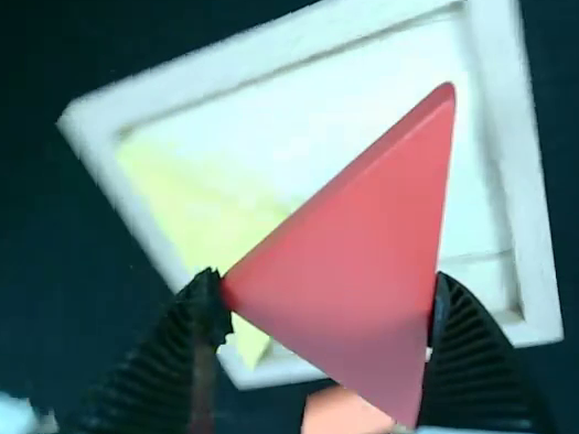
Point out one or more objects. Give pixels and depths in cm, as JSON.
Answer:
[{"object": "square wooden tray", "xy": [512, 185], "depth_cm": 14.8}, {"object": "yellow triangle", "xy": [200, 196], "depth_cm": 16.3}, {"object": "red triangle", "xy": [358, 263], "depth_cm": 11.6}]

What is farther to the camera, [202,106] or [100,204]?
[100,204]

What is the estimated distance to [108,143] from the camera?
157 mm

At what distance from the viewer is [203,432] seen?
0.09 metres

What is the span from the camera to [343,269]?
0.382 ft

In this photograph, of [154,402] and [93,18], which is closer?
[154,402]

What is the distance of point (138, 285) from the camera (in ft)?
0.62

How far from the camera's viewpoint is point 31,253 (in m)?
0.19

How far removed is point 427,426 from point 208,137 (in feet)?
0.34

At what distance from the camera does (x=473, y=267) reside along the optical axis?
0.544 feet

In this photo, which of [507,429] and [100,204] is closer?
[507,429]

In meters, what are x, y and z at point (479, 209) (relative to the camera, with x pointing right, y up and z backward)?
(0.059, 0.002, -0.154)

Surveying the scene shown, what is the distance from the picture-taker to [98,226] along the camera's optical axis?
0.578 feet

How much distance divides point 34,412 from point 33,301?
76 millimetres

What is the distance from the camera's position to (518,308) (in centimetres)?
17.2

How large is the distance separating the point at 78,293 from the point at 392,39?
14.6cm

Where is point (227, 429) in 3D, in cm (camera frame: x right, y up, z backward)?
(-2.8, -9.7, -23.0)

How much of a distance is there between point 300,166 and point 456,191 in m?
0.05
